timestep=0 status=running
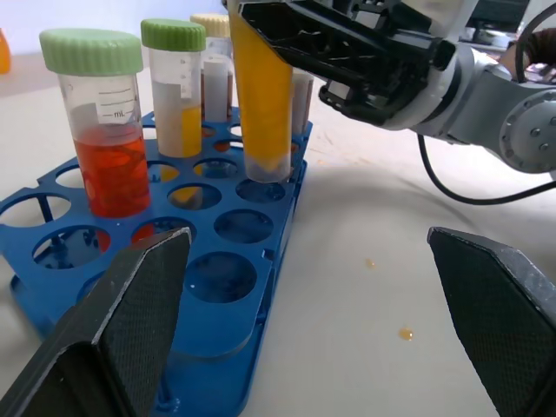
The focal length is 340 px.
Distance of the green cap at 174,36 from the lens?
7.0 inches

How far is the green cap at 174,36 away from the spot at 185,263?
5.4 inches

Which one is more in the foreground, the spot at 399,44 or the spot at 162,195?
The spot at 399,44

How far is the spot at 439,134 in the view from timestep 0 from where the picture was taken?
9.4 inches

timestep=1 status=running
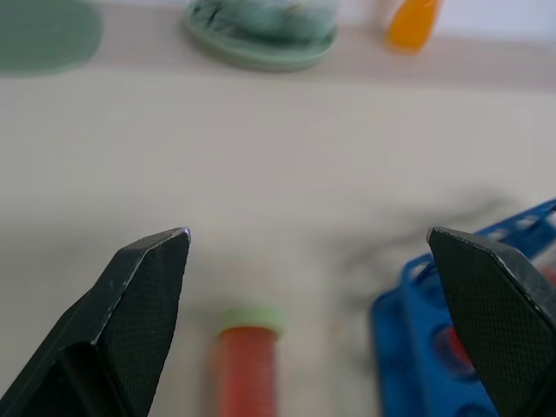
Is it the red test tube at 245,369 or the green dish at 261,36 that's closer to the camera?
The red test tube

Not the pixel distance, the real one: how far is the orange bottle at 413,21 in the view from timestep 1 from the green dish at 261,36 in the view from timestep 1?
10.0 inches

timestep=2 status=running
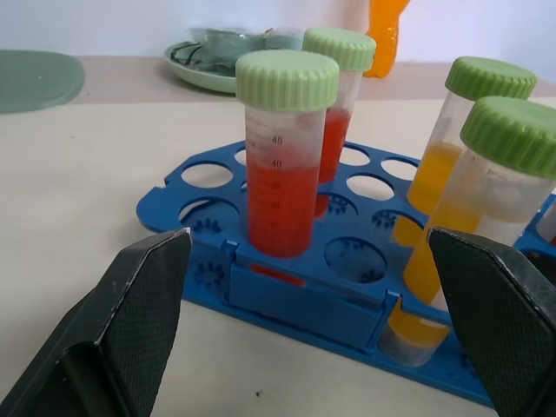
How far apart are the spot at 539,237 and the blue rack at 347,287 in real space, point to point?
4.3 inches

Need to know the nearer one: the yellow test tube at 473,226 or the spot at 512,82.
The yellow test tube at 473,226

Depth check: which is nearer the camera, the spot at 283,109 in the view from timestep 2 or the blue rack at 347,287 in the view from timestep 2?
The spot at 283,109 in the view from timestep 2

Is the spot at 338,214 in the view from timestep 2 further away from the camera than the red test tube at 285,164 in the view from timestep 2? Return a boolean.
True

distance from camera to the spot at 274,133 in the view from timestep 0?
7.4 inches

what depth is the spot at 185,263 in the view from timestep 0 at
3.8 inches

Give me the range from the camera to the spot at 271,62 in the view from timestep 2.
4.4 inches

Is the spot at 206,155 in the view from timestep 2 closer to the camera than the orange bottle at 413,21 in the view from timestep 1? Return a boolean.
True

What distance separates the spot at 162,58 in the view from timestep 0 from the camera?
7.3 inches

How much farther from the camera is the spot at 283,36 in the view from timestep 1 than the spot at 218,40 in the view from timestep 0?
6.2 inches

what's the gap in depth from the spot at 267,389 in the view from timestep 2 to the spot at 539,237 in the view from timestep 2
0.9 inches

